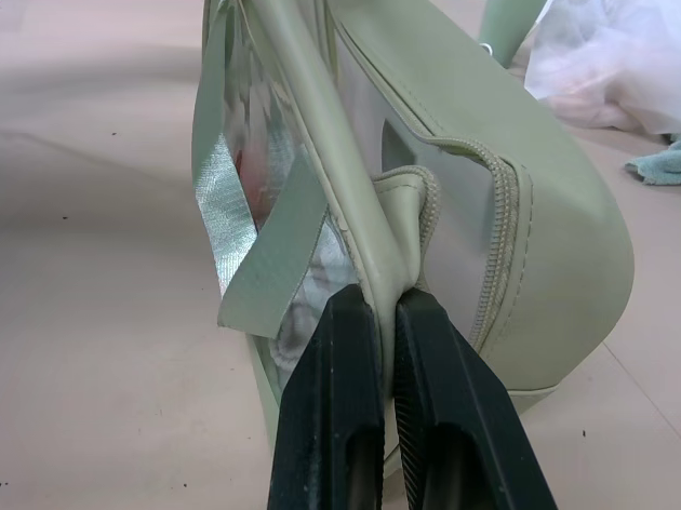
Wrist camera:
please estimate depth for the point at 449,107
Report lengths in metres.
0.121 metres
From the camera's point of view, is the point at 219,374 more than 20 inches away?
No
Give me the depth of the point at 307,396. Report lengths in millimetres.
64 millimetres
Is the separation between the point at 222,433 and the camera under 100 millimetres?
No
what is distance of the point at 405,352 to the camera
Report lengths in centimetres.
7.2 centimetres
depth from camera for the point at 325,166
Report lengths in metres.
0.089 metres
